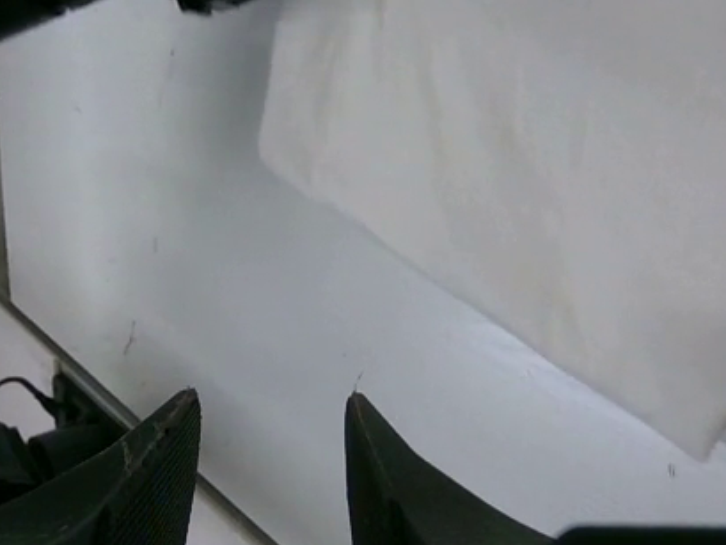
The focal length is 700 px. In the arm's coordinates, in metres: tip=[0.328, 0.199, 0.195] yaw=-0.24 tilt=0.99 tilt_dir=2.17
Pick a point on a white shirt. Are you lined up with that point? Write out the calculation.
White shirt: pixel (567, 126)
Spot straight below the gripper: (640, 280)
Gap right in the image ~ -0.034 m
Gap up in the image ~ 0.055 m
Image right, in the arm's axes = (cos(yaw), sin(yaw)) = (cos(-0.24), sin(-0.24)) = (0.971, -0.238)
Image up, in the arm's axes = (-sin(yaw), cos(yaw)) = (0.238, 0.971)
Move = gap right * image right + gap up * image up = -0.034 * (0.971, -0.238) + 0.055 * (0.238, 0.971) = (-0.020, 0.061) m
Target = tip + move = (0.328, 0.199) + (-0.020, 0.061) = (0.308, 0.260) m
Distance to move = sqrt((-0.020)**2 + 0.061**2) = 0.064 m
Lined up (within 0.02 m)? 0.064 >= 0.02, so no
